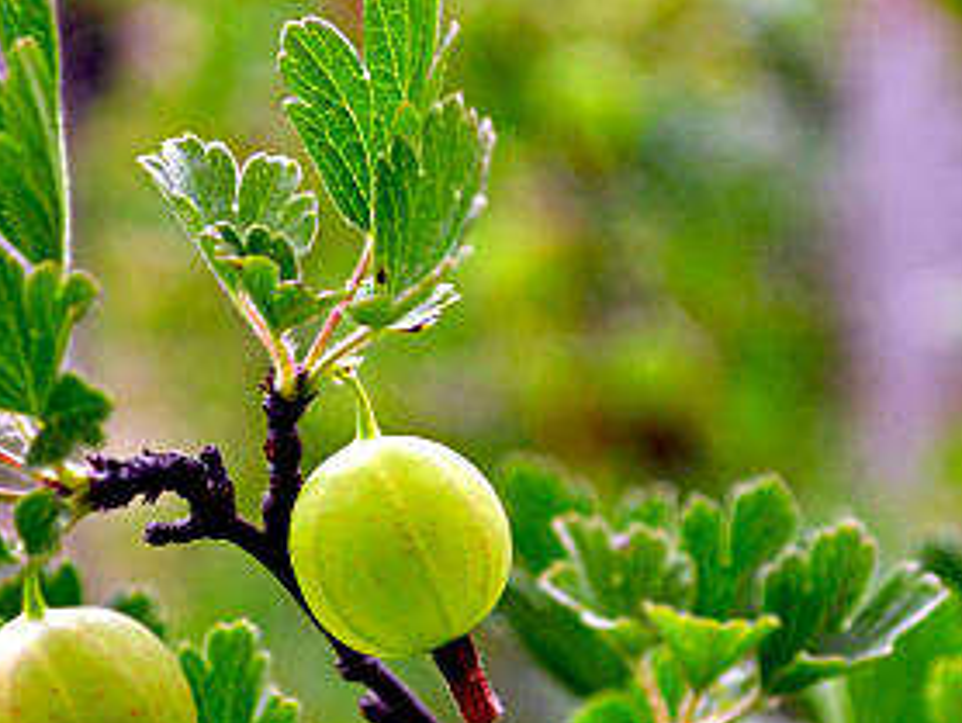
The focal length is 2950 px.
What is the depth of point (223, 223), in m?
0.220
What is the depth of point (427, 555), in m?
0.217
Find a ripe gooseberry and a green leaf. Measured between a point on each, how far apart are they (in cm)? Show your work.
Ripe gooseberry: at (399, 541), depth ~ 21.5 cm
Green leaf: at (5, 122), depth ~ 21.6 cm
Difference in the image plane ~ 4.2 cm
Depth difference = 21.6 - 21.5 = 0.1 cm
Straight-line distance = sqrt(difference in the image plane**2 + depth difference**2) = sqrt(4.2**2 + 0.1**2) = 4.2 cm
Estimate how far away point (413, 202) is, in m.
0.220
